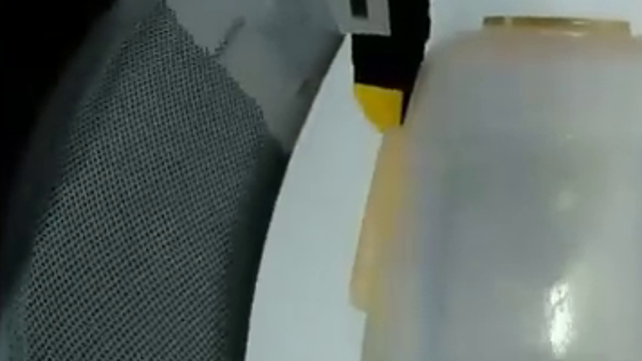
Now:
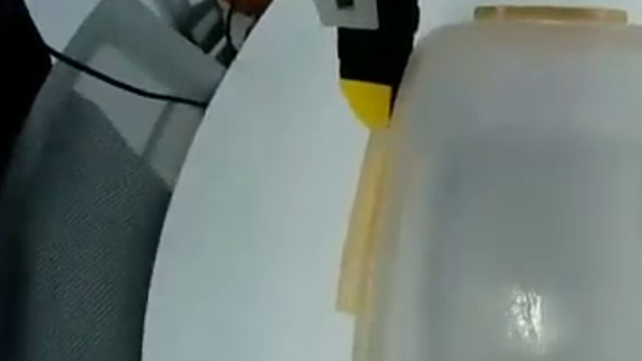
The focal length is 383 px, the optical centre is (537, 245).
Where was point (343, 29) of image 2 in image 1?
on the gripper
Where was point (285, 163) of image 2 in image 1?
hidden
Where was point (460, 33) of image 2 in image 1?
moved
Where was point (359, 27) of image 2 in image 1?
on the gripper
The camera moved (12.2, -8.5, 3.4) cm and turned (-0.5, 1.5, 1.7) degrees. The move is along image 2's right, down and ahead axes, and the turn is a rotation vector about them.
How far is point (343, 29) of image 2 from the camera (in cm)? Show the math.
Match in image 1: it moves with the camera, so can't triangulate
Depth by eye ~ 9.6 cm
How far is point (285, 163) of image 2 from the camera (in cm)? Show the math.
Match in image 1: hidden, so can't triangulate
Depth by eye ~ 19.5 cm
